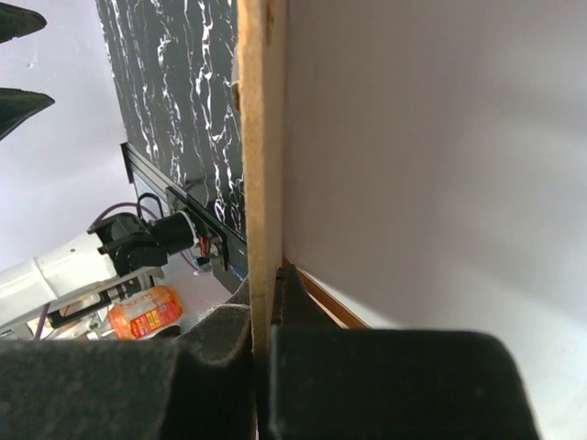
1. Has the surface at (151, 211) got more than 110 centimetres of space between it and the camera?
no
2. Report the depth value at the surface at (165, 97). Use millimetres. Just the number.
579
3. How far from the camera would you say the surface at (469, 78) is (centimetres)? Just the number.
22.4
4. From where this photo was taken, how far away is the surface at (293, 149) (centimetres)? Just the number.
37.8
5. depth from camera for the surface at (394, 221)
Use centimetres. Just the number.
30.8
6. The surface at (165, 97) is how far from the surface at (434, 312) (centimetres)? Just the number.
47.3
